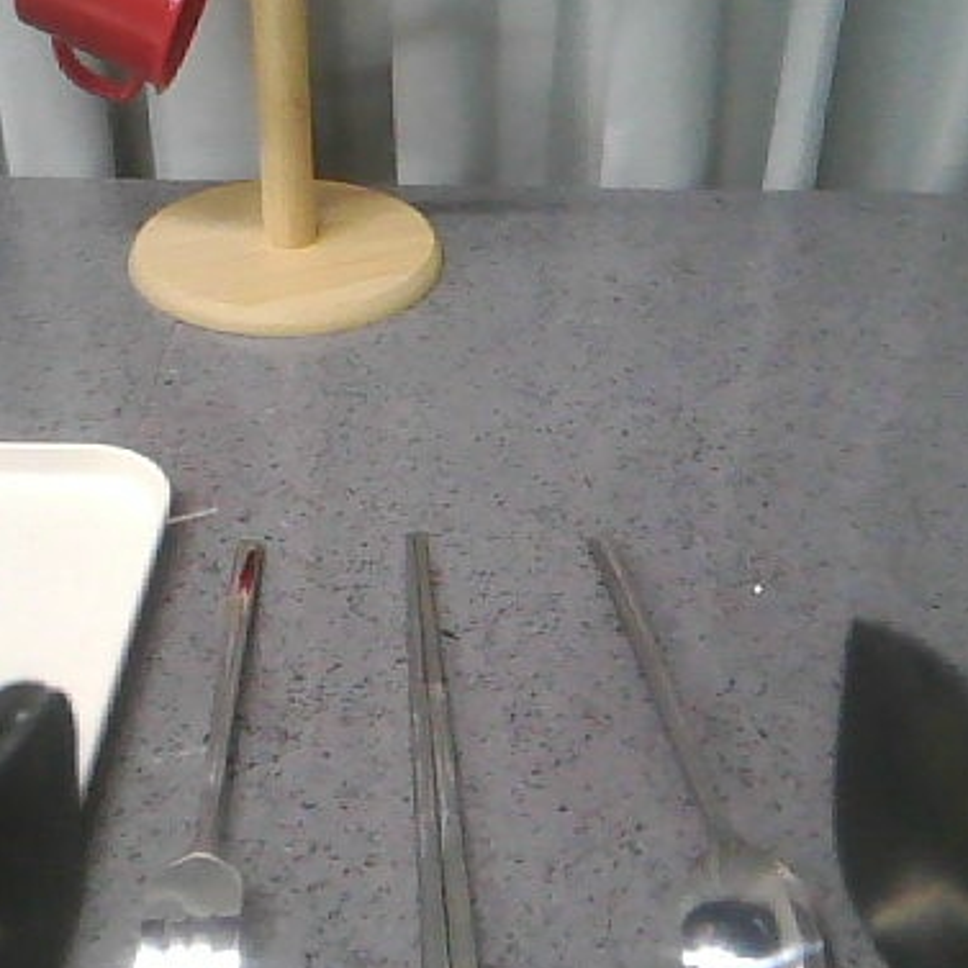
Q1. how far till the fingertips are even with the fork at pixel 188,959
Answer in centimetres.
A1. Approx. 14.1 centimetres

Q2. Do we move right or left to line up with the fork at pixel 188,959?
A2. Left

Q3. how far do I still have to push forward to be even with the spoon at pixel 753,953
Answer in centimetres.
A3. Approx. 15.1 centimetres

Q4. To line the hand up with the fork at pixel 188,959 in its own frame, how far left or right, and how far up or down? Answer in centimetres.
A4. 6.4 centimetres left, then 15.7 centimetres down

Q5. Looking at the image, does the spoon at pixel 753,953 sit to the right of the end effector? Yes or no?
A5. Yes

